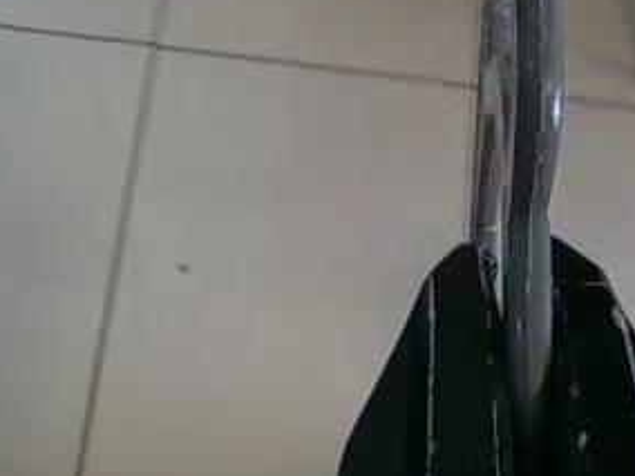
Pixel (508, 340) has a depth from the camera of 0.079 metres.
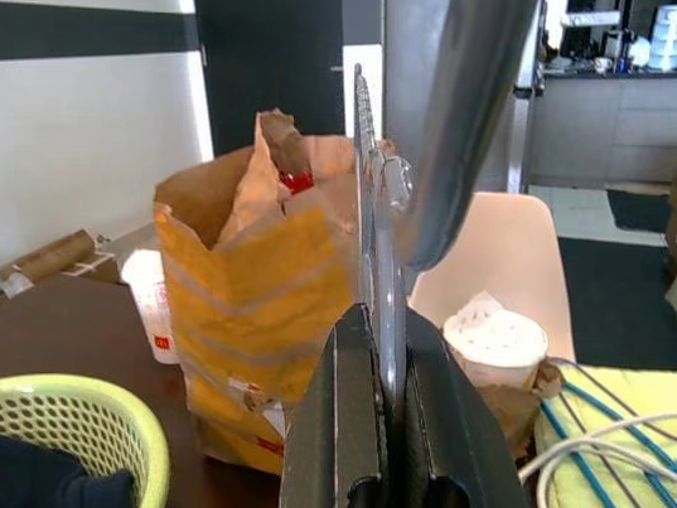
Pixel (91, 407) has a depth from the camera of 0.430 metres.
